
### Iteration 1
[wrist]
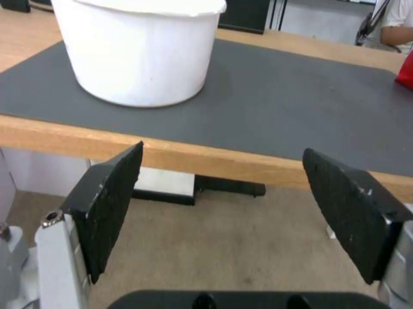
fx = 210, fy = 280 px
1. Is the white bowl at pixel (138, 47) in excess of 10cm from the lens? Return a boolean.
True
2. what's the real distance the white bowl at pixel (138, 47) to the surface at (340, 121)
30cm

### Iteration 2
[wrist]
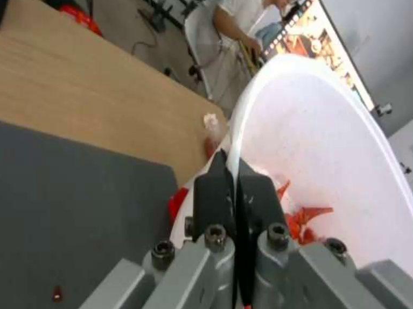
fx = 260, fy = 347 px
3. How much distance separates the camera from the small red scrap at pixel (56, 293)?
32cm
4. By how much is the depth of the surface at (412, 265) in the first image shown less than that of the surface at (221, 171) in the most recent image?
6cm
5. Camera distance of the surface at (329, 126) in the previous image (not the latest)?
31cm
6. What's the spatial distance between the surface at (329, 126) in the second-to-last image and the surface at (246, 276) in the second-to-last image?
83cm
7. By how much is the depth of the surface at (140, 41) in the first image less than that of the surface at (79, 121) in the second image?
25cm
